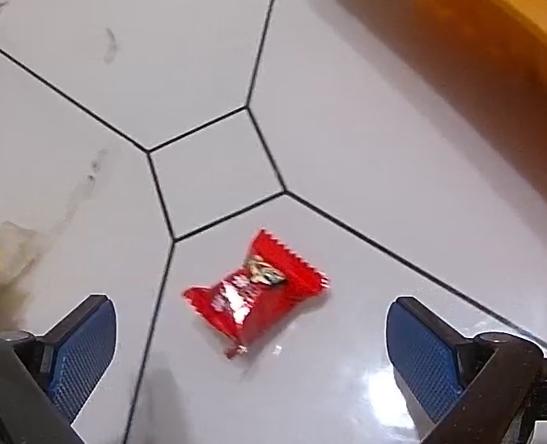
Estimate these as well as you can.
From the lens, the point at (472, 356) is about 10 centimetres away.
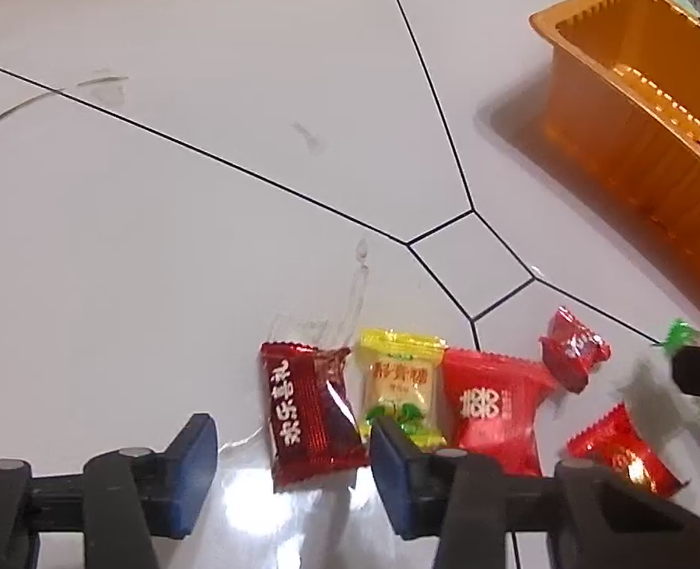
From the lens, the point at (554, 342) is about 23 centimetres away.
